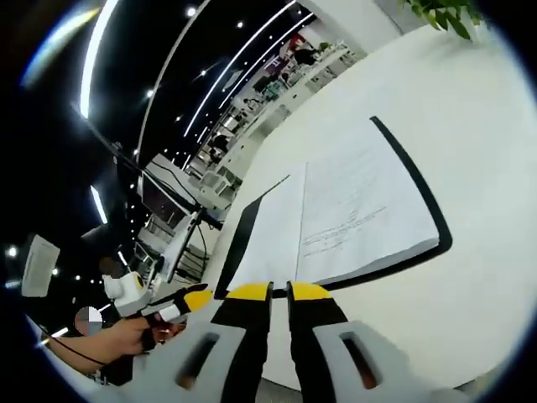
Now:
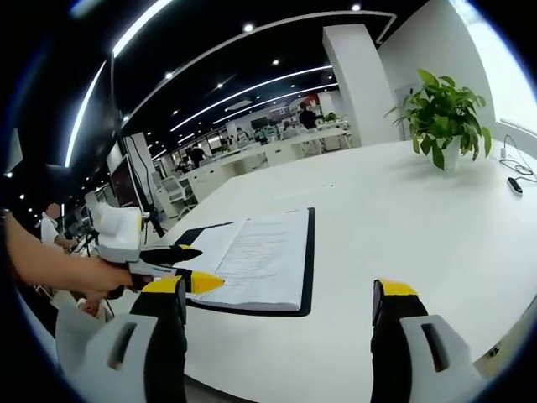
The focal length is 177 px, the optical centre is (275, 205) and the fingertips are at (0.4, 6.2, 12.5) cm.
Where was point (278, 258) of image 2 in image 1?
[375, 184]
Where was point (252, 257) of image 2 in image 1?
[340, 199]
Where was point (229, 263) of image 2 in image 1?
[313, 220]
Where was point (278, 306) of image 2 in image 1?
[415, 249]
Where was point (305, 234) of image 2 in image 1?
[388, 144]
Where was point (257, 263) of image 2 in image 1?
[351, 203]
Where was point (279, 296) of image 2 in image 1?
[410, 233]
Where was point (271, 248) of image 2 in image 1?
[359, 177]
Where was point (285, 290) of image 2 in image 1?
[413, 222]
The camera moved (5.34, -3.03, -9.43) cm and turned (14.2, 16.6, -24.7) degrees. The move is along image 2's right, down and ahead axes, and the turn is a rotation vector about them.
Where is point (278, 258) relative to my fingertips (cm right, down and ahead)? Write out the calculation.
In image 1: (375, 184)
Lens distortion: too large to triangulate
Depth by eye ≈ 33.0 cm
Right of the camera ≈ 0.5 cm
Down from the camera ≈ 10.2 cm
From the fingertips = (right, down, depth) − fingertips = (0.5, 10.2, 33.0) − (0.4, 6.2, 12.5) = (0.1, 4.0, 20.5) cm
Between the fingers? no
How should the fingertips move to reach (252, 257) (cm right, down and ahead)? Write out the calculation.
In image 1: (340, 199)
Lens distortion: too large to triangulate
Depth by eye ≈ 35.7 cm
Right of the camera ≈ -4.9 cm
Down from the camera ≈ 10.9 cm
From the fingertips = (right, down, depth) − fingertips = (-4.9, 10.9, 35.7) − (0.4, 6.2, 12.5) = (-5.3, 4.7, 23.2) cm
Between the fingers? no
